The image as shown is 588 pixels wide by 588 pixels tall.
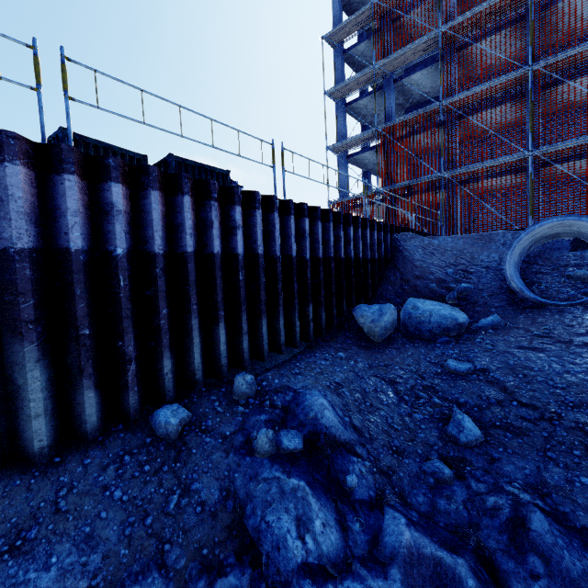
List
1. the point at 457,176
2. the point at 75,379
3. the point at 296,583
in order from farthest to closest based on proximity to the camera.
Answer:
the point at 457,176
the point at 75,379
the point at 296,583

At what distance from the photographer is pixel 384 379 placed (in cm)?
561

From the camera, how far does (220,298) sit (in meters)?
5.11

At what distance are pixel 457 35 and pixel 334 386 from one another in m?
20.7

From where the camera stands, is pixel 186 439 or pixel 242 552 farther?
pixel 186 439

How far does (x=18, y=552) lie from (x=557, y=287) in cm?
1072

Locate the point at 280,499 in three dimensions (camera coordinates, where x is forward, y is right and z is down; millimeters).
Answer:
(3301, -150, 2305)

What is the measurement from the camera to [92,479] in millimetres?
3312

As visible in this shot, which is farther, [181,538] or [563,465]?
[563,465]

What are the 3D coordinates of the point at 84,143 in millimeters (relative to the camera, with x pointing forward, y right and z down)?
(8453, -6036, -4319)

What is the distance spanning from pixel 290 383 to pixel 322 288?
117 inches

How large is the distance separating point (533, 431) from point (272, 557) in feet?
13.0

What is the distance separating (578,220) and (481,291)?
8.94 ft

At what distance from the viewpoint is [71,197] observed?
11.6 ft

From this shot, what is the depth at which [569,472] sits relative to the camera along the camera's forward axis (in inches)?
144

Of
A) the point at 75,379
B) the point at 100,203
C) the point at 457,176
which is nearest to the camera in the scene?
the point at 75,379

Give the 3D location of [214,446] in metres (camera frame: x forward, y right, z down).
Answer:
(3.87, -1.05, 2.02)

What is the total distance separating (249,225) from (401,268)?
235 inches

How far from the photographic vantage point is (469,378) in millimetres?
5363

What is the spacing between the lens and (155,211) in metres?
4.29

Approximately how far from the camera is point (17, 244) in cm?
320

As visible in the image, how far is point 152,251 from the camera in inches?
169

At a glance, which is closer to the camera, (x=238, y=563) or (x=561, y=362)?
(x=238, y=563)
